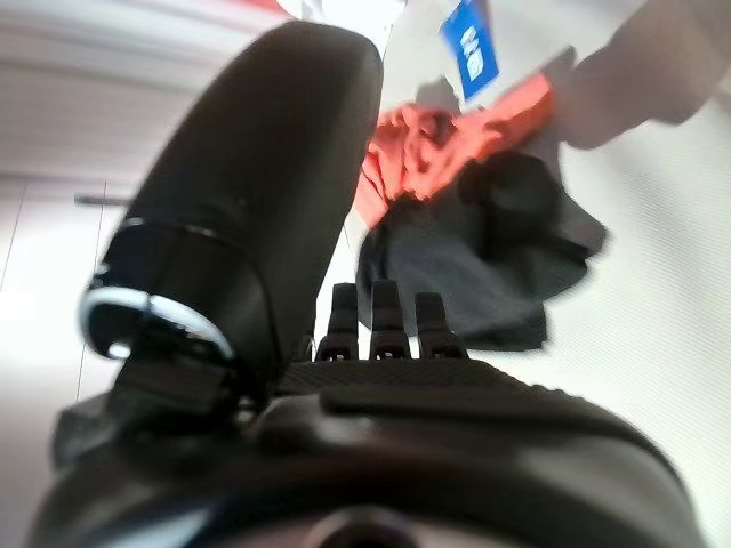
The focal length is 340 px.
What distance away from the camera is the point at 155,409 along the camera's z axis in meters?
0.053

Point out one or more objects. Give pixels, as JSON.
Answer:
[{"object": "black garment", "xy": [456, 262]}]

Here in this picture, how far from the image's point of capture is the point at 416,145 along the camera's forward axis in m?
0.353

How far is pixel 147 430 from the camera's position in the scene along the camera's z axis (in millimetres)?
54
